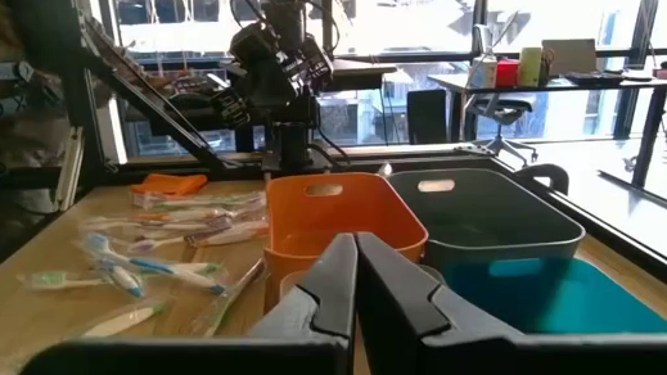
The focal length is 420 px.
**Question:** What's the range from the camera to the spot at pixel (186, 80)?
1: 1.4 metres
2: 2.6 metres
**Answer:** 1

**Question:** Checking: how far is the spot at pixel (603, 72) from my camera right now?
1: 3.8 metres
2: 2.5 metres
**Answer:** 2

**Question:** Please determine how far apart the spot at pixel (186, 80) and the spot at pixel (533, 1) are.
1: 1.5 metres
2: 0.7 metres
3: 3.3 metres
**Answer:** 3

**Question:** Could you tell me how far apart the spot at pixel (545, 100) and the spot at pixel (318, 234) really are?
1: 3.7 metres
2: 1.1 metres
3: 2.1 metres
4: 0.6 metres
**Answer:** 1

**Question:** Please tell me the depth of the spot at pixel (636, 131) as seen from the camera.
1: 1.0 metres
2: 1.6 metres
3: 3.7 metres
4: 2.4 metres
**Answer:** 3

**Question:** Please report the distance between the lens and the spot at pixel (415, 93).
1: 1.5 metres
2: 3.6 metres
3: 2.3 metres
4: 5.5 metres
**Answer:** 2

**Question:** Compare the spot at pixel (545, 100) with the spot at pixel (318, 234): which one is closer to the camera?
1: the spot at pixel (545, 100)
2: the spot at pixel (318, 234)
**Answer:** 2

